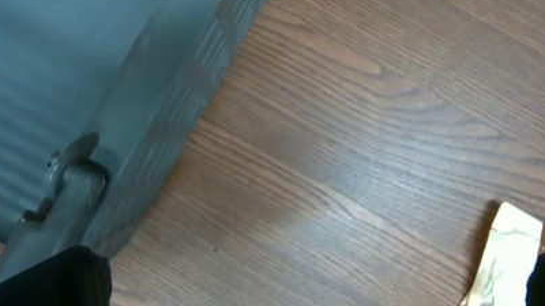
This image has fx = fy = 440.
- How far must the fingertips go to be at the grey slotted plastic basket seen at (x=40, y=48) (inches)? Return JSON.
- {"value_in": 15.6}
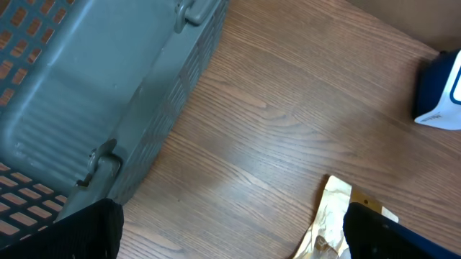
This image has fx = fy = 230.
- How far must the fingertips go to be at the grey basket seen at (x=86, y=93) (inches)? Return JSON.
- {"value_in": 15.6}
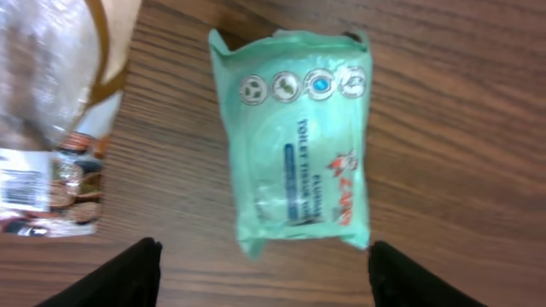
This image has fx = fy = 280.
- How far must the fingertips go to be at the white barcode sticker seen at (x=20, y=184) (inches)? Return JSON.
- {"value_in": 5.3}
